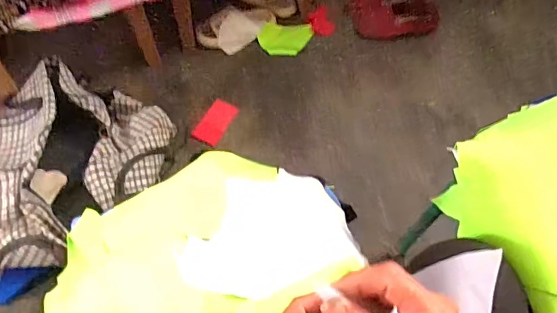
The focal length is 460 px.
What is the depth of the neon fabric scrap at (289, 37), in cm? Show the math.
Endpoints: (257, 35), (312, 37)
Actual span: about 16.0 cm
Span in the image = sqrt((312 - 257)^2 + (37 - 35)^2) = 55 px
Distance = focal length * actual span / span in the image = 460 * 16.0 / 55 = 133.8 cm
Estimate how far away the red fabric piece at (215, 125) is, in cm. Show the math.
Endpoints: (229, 102), (201, 141)
Actual span: about 12.1 cm
Span in the image = sqrt((229 - 201)^2 + (141 - 102)^2) = 48 px
Distance = focal length * actual span / span in the image = 460 * 12.1 / 48 = 116.0 cm
